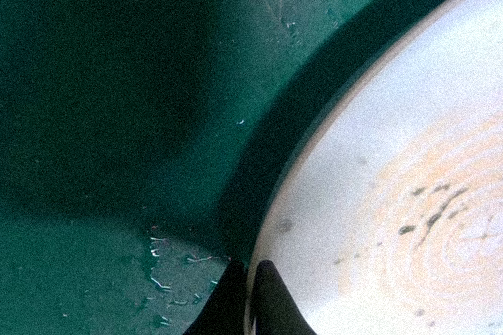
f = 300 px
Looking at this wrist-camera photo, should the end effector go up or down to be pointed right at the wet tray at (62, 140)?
Up
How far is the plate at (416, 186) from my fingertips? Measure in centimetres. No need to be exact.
6 cm
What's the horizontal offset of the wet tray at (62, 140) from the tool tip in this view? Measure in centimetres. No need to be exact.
5 cm to the left
